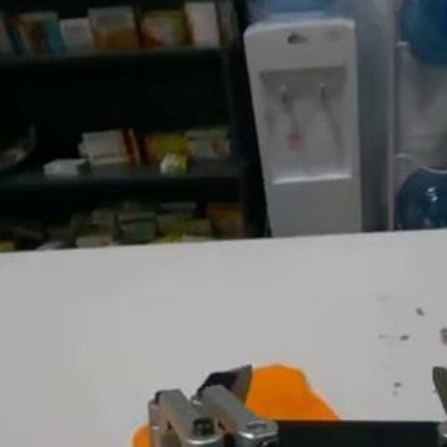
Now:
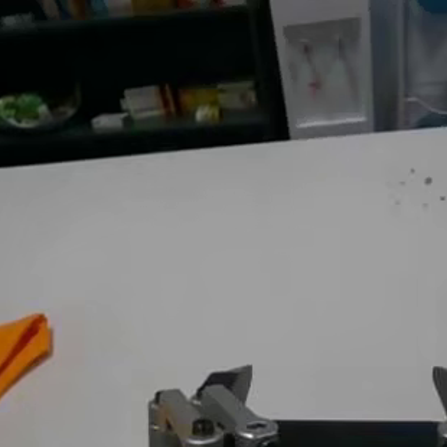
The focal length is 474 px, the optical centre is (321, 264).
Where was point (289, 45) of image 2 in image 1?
[265, 94]
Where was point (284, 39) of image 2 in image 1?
[261, 87]
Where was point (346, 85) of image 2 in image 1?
[330, 139]
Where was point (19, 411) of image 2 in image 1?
out of view
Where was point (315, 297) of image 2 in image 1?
out of view
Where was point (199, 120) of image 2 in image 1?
[164, 171]
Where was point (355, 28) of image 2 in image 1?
[340, 78]
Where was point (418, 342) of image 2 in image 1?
out of view
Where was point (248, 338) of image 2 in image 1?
out of view
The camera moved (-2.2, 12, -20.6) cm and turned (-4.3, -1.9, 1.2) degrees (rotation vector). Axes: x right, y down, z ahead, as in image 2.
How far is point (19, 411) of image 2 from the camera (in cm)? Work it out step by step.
Same point in image 1: out of view, so can't triangulate
Depth ≈ 33.4 cm
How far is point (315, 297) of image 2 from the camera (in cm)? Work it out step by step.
Same point in image 1: out of view, so can't triangulate
Depth ≈ 39.8 cm
